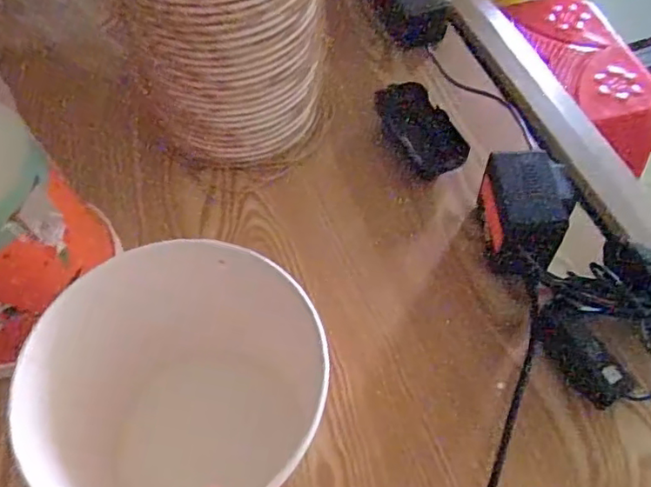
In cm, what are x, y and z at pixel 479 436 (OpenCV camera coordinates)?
(10.9, 13.8, 42.2)

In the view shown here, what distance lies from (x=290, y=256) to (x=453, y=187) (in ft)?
0.529

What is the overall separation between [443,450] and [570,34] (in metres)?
0.776

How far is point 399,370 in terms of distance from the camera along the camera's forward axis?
45.2 centimetres

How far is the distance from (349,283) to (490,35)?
1.210 ft

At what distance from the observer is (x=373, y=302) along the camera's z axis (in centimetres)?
48.7

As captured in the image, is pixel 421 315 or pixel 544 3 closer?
pixel 421 315

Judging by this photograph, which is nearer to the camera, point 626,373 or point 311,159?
point 626,373

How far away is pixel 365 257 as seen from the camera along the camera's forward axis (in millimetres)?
512

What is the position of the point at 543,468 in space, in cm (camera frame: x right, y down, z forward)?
(14.9, 15.4, 40.5)

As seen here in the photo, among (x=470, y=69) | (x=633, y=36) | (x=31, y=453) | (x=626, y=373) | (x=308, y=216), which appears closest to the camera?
(x=31, y=453)

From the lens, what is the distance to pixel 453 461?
41.3cm

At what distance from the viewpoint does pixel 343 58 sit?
619 mm

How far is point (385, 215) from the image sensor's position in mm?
533

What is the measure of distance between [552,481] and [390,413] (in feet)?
0.382

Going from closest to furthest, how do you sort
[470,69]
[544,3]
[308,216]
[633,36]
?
[308,216] < [470,69] < [544,3] < [633,36]

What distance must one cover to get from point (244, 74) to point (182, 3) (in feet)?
0.264

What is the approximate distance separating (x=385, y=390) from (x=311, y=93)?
278 millimetres

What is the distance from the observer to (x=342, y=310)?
477 millimetres

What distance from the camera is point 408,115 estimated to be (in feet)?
1.862

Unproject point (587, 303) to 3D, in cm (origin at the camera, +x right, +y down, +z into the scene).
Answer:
(19.6, 4.5, 44.2)

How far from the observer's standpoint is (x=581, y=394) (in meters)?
0.425

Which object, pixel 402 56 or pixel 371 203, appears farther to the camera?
pixel 402 56
